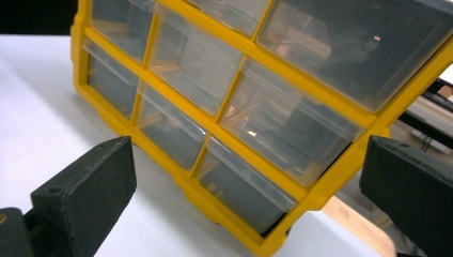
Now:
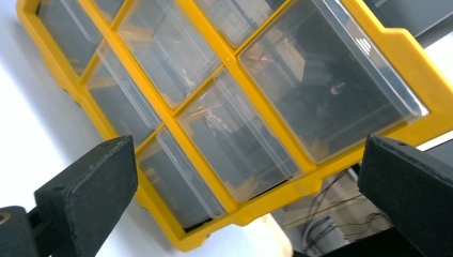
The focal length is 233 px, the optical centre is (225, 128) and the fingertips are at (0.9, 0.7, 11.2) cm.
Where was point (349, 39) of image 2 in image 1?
out of view
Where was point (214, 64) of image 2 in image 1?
[237, 58]
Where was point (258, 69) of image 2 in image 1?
[284, 51]
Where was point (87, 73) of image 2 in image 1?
[134, 114]
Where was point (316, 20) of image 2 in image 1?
out of view
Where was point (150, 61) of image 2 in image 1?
[183, 86]
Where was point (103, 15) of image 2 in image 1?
[134, 60]
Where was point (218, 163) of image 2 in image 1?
[274, 154]
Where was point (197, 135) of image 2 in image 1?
[243, 134]
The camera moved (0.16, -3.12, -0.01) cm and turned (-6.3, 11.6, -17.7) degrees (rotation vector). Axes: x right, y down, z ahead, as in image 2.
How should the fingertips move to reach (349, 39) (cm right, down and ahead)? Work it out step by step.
In image 1: out of view, so can't triangulate
Depth by eye ≈ 15.5 cm
Right of the camera = (x - centre x) · depth / focal length = (349 - 225) · 15.5 / 233 = 8.2 cm
Down from the camera = (y - centre y) · depth / focal length = (39 - 128) · 15.5 / 233 = -5.9 cm
Offset = (right, down, depth) - fingertips = (8.2, -5.9, 15.5) - (0.9, 0.7, 11.2) = (7.3, -6.6, 4.3) cm
Between the fingers? no
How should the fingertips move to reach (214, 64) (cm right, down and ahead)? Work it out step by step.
In image 1: (237, 58)
Lens distortion: small
With the camera's turn undone = (237, 58) rotated by (6.3, -11.6, 17.7) degrees = (216, 29)
Disparity in y = 29 - 64 = -35 px
Pixels from centre = 29 - 128 = -99 px
Depth = (focal length · move down - pixels from centre · move ahead) / disparity = (233 · (-3.12) - (-99) · (-0.01)) / (-35) = (-726.96 - 0.99) / (-35) = -727.95 / (-35) = 20.8 cm
Right of the camera = (x - centre x) · depth / focal length = (214 - 225) · 20.8 / 233 = -1.0 cm
Down from the camera = (y - centre y) · depth / focal length = (64 - 128) · 20.8 / 233 = -5.7 cm
Offset = (right, down, depth) - fingertips = (-1.0, -5.7, 20.8) - (0.9, 0.7, 11.2) = (-1.9, -6.4, 9.6) cm
Between the fingers? no
